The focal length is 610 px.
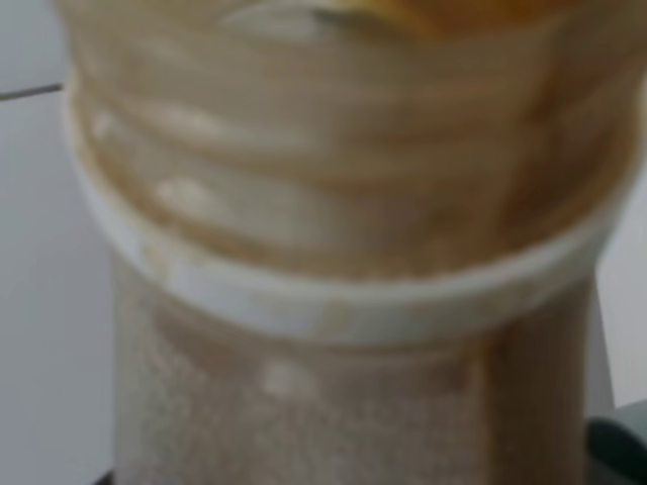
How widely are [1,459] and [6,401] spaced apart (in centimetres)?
2.7

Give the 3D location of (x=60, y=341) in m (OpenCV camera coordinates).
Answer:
(-0.128, 0.045, 0.295)

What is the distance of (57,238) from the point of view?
0.974ft

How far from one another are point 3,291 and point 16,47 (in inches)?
4.56

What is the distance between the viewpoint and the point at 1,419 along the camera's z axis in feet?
0.94

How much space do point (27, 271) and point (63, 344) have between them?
38mm

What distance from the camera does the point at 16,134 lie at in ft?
0.96

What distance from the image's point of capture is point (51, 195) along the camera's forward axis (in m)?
0.30

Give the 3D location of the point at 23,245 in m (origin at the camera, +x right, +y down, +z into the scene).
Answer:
(-0.144, -0.001, 0.292)

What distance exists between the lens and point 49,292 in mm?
295

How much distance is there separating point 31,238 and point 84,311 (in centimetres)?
4.2

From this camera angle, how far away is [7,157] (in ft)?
0.95

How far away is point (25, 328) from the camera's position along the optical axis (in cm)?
29.1

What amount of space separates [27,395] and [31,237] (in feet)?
0.24

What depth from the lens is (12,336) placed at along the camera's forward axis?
0.950ft

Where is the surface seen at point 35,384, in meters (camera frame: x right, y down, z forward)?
(-0.138, 0.065, 0.292)

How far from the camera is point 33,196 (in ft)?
0.96
